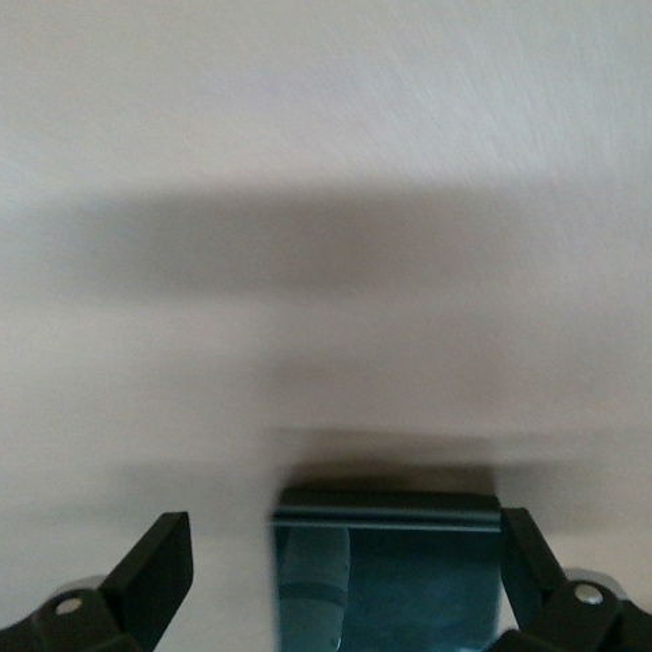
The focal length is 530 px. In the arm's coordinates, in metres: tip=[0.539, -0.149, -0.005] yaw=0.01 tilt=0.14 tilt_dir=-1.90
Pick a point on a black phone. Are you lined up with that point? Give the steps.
Black phone: at (405, 579)
Where the gripper would land: (346, 519)
Gap right in the image ≈ 0.019 m
Gap up in the image ≈ -0.015 m
Image right, in the arm's axes = (cos(yaw), sin(yaw)) = (cos(0.01), sin(0.01)) = (1.000, 0.010)
Image up, in the arm's axes = (-sin(yaw), cos(yaw)) = (-0.010, 1.000)
Move = gap right × image right + gap up × image up = 0.019 × (1.000, 0.010) + (-0.015) × (-0.010, 1.000) = (0.019, -0.015) m
Goal = tip + move = (0.539, -0.149) + (0.019, -0.015) = (0.558, -0.164) m
Distance to move = √(0.019² + (-0.015)²) = 0.024 m
Lined up (within 0.02 m)? 0.024 ≥ 0.02, so no
